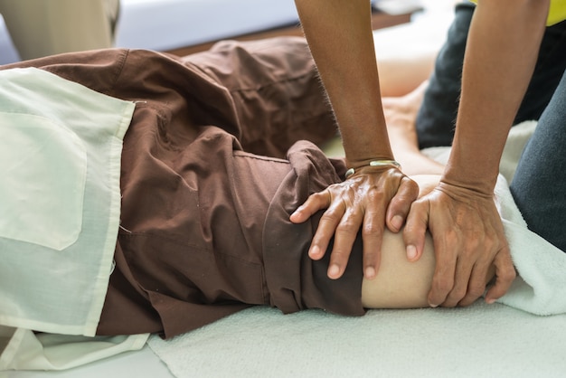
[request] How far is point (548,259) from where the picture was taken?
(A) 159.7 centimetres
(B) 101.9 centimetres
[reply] B
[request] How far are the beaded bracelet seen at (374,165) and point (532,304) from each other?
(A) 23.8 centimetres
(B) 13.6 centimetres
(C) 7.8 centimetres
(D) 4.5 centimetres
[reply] A
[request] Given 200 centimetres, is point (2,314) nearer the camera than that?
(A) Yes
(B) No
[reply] A
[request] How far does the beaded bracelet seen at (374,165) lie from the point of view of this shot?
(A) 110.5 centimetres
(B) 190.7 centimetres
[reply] A
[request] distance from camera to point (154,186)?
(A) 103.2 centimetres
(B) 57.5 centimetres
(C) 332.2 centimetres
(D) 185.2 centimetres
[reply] A
